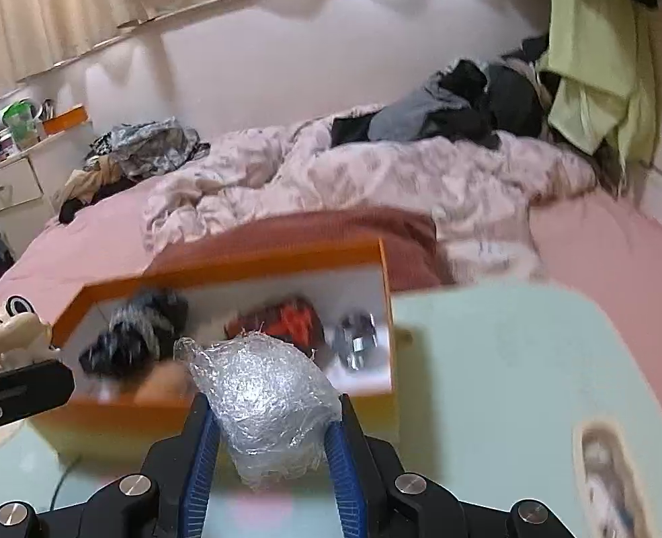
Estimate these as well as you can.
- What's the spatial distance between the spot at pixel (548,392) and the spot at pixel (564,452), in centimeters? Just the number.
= 4.1
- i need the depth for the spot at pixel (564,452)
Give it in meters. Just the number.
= 0.175
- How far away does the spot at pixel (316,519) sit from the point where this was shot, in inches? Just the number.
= 6.8
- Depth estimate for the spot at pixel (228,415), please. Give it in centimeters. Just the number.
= 10.5
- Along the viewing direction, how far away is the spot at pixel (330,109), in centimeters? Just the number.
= 127.2
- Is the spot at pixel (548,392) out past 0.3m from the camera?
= No.
